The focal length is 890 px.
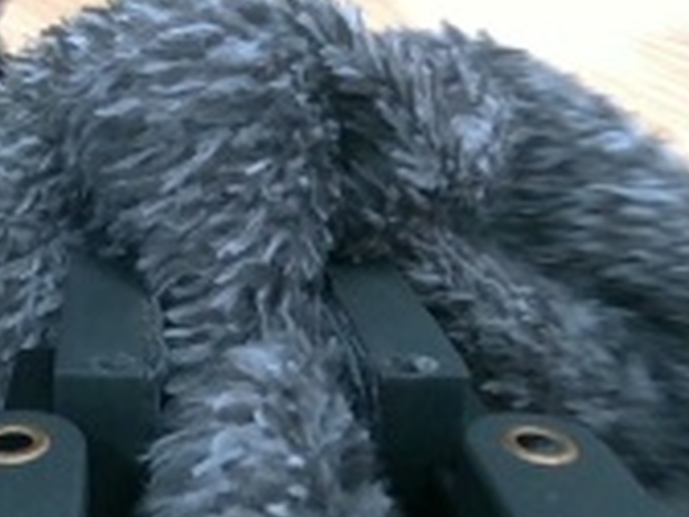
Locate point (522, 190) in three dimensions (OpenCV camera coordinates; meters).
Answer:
(0.018, -0.007, 0.102)

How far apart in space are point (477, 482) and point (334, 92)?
0.138 ft

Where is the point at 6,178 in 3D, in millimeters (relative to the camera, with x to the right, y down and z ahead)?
(-34, -8, 85)

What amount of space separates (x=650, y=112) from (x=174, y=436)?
29.8cm

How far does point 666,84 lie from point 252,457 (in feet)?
1.038

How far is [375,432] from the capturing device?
7.6cm

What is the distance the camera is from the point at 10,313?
0.081 meters

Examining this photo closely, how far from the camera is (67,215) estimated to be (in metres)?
0.087

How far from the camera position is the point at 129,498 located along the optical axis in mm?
70

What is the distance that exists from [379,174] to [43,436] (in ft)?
0.147

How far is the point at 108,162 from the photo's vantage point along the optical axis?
86 millimetres

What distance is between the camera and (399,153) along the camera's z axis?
0.310 ft

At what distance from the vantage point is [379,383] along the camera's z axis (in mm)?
75

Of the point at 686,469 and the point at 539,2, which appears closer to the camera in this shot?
the point at 686,469

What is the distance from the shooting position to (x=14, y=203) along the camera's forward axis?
0.084 metres

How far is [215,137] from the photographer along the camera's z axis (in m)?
0.086

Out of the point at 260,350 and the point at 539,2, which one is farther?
the point at 539,2

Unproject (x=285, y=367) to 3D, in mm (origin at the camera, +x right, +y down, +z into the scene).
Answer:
(-5, 9, 76)

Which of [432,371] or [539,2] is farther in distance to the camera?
[539,2]

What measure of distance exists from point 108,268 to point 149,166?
1.1cm
